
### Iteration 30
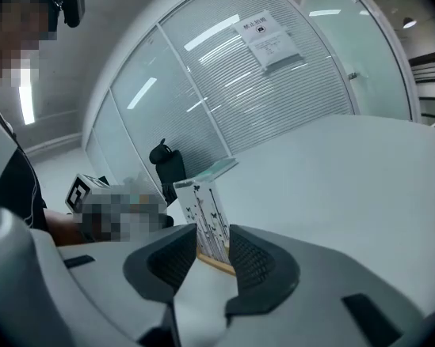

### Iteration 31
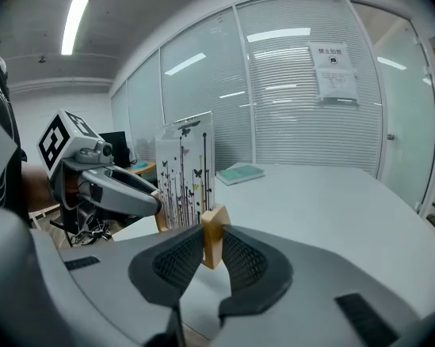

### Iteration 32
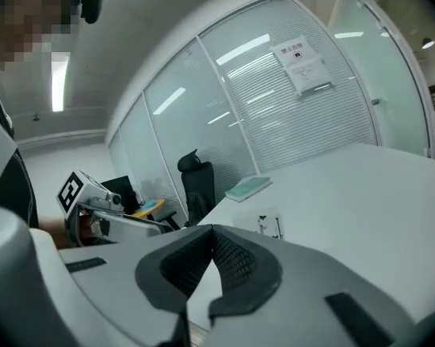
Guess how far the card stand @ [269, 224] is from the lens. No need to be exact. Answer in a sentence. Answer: It's roughly 0.20 meters from the lens.
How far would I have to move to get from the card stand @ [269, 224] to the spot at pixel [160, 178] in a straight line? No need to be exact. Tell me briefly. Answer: ~1.72 meters
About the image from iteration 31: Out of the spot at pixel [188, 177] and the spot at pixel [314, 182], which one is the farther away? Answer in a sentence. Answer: The spot at pixel [314, 182] is farther.
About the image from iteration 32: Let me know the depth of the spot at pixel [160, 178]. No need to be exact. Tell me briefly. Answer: Estimated at 1.65 meters.
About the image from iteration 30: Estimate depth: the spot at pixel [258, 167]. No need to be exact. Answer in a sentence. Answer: The depth is 0.48 meters.
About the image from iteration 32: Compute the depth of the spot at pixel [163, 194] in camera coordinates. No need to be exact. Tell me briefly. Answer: 1.73 meters from the camera.
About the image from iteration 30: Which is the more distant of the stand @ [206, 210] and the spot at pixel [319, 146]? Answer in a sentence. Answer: The spot at pixel [319, 146] is the farther one.
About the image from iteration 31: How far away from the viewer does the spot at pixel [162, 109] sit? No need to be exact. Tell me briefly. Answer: Approximately 1.33 meters.
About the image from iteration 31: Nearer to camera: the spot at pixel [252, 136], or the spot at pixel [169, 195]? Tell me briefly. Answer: The spot at pixel [169, 195], by the look of it.
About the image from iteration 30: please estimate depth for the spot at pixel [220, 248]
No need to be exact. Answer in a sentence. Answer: It's 0.16 meters away.
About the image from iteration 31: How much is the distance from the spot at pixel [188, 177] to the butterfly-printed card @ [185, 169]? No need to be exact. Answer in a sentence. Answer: It comes to 0.01 meters.
